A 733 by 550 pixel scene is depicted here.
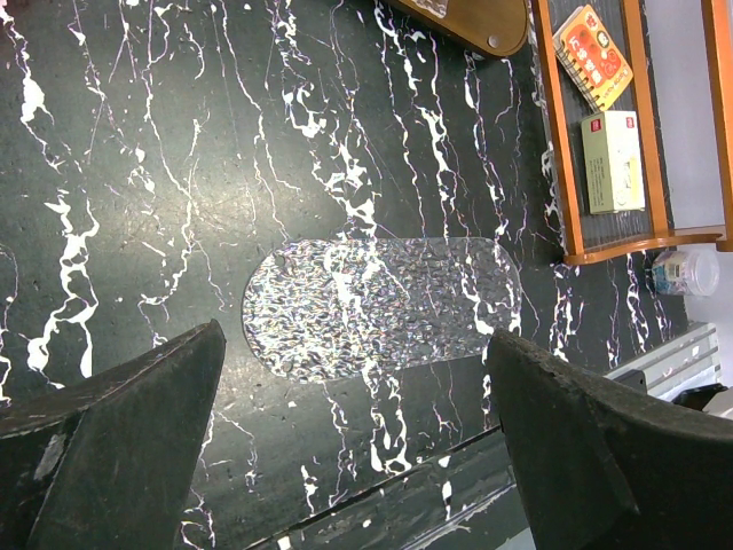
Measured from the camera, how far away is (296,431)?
1.188 ft

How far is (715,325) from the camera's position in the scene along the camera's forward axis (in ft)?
2.179

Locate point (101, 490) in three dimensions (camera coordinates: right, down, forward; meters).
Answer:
(-0.046, 0.038, 0.080)

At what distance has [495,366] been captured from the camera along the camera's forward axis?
5.45 inches

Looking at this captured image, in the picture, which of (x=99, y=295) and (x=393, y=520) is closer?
(x=99, y=295)

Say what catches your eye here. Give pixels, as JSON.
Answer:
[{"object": "clear oval mat", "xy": [378, 304]}]

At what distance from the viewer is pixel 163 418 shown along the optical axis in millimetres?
105

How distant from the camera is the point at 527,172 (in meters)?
0.489

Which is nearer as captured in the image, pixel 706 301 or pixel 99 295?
pixel 99 295

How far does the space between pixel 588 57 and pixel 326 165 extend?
0.356m

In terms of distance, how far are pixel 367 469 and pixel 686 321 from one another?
0.538m

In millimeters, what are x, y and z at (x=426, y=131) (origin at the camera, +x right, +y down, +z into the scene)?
(65, -139, 426)

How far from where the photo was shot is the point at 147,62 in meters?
0.313

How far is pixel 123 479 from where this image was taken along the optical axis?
0.286 feet

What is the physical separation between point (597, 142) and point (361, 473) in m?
0.434

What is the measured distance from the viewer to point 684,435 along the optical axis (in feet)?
0.197

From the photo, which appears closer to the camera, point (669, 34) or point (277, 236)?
point (277, 236)

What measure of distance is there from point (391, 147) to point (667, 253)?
0.432 meters
